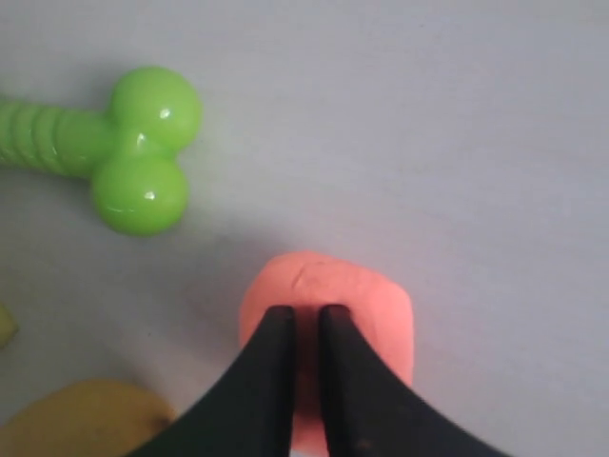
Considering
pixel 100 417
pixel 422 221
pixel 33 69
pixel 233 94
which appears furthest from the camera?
pixel 33 69

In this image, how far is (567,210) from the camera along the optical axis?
0.140 meters

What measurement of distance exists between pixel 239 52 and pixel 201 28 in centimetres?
2.1

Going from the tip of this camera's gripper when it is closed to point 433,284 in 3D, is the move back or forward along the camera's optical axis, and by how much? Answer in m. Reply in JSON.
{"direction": "forward", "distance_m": 0.028}

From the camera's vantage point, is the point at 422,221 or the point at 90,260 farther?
the point at 90,260

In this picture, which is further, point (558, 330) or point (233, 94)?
point (233, 94)

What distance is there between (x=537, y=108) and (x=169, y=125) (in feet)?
0.385

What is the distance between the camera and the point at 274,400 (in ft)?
0.249

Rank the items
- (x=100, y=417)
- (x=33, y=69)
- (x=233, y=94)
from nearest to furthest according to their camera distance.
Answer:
(x=100, y=417) < (x=233, y=94) < (x=33, y=69)

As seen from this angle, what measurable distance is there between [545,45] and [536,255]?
0.214 feet

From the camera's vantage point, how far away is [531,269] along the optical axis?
0.141m

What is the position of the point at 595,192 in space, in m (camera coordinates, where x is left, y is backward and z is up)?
(-0.085, -0.138, 0.005)

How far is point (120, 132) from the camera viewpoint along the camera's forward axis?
157 millimetres

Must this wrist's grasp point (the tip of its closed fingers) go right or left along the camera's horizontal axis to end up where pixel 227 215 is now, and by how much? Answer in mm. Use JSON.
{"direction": "left", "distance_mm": 29}

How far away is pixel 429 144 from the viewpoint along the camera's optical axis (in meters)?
0.153

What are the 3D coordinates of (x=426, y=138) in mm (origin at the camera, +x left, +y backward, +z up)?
(-40, -153, 23)

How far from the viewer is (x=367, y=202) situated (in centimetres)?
15.7

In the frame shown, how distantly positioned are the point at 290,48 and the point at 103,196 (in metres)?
0.083

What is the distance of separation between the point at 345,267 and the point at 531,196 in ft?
0.205

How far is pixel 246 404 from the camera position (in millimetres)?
74

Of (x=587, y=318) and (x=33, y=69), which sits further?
(x=33, y=69)

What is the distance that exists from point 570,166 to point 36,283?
19.9 centimetres

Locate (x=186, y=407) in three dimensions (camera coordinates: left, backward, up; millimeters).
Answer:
(41, -168, -70)

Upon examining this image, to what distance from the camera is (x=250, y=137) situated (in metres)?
0.171

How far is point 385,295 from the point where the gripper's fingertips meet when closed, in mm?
24

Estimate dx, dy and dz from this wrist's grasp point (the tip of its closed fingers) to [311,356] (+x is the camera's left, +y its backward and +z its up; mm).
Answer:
(-1, 3, -3)

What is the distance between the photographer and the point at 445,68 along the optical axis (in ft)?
0.506
